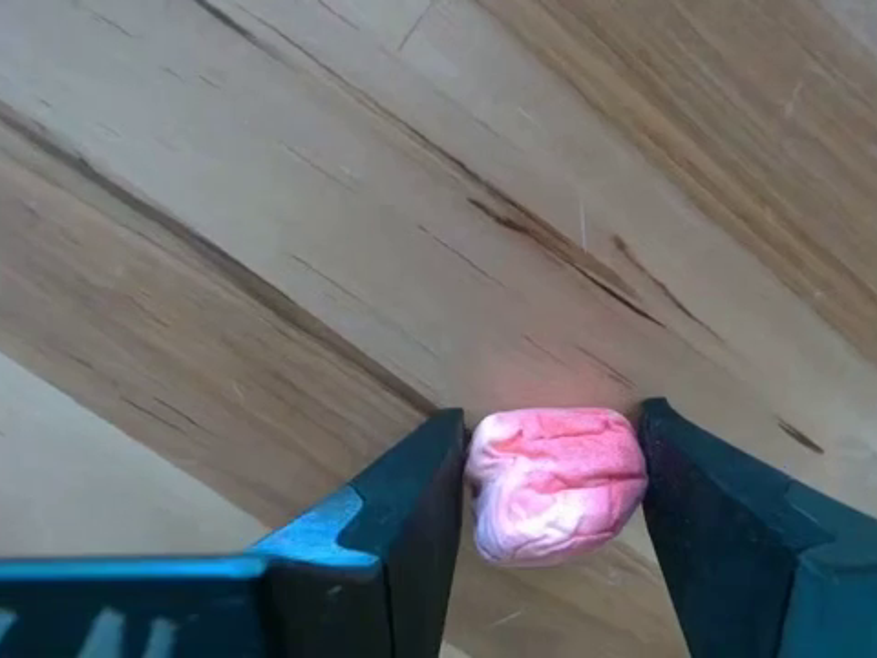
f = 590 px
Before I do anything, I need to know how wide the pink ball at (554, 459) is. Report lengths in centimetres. 2.7 centimetres.
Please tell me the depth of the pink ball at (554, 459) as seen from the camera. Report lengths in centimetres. 9.0 centimetres.
